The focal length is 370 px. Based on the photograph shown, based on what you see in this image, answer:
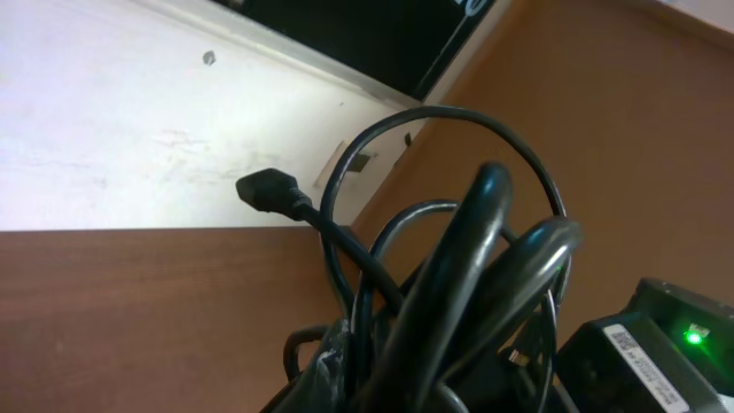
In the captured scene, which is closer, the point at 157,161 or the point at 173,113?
the point at 173,113

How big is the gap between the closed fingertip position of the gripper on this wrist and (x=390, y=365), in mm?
34

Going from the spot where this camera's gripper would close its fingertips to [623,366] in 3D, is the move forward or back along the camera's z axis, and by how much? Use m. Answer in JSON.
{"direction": "forward", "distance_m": 0.041}

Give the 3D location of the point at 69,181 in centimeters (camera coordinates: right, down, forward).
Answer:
(-42.1, -3.6, 52.0)

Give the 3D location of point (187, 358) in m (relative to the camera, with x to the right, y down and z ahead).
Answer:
(-0.255, 0.214, 0.524)

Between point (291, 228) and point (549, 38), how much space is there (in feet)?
2.383

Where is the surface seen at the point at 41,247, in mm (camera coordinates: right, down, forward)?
(-465, 57, 526)

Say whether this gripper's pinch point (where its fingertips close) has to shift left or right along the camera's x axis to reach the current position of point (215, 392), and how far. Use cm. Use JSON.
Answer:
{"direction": "left", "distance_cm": 20.9}

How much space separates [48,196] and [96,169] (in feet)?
0.235

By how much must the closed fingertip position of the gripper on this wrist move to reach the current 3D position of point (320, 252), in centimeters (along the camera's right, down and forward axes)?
(-11.4, 7.7, 81.5)

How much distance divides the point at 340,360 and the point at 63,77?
536mm

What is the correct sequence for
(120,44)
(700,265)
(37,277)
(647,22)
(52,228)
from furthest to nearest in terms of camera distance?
1. (647,22)
2. (700,265)
3. (52,228)
4. (37,277)
5. (120,44)

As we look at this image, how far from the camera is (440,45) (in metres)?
0.889

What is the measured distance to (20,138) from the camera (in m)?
0.448

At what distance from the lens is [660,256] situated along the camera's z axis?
2.178ft

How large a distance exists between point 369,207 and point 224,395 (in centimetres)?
64.7

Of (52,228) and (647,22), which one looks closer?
(52,228)

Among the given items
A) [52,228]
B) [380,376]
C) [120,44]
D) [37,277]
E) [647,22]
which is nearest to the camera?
[380,376]

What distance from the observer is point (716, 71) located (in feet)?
2.075

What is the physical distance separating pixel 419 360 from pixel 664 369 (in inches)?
4.90

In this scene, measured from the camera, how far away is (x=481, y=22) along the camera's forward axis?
88.8 cm

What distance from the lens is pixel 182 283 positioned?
24.26 inches

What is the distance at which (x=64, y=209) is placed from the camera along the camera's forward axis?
0.543 m

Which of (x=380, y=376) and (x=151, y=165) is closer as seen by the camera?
(x=380, y=376)

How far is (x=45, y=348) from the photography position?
1.435ft

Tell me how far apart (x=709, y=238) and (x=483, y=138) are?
0.452 meters

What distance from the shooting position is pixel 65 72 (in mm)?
431
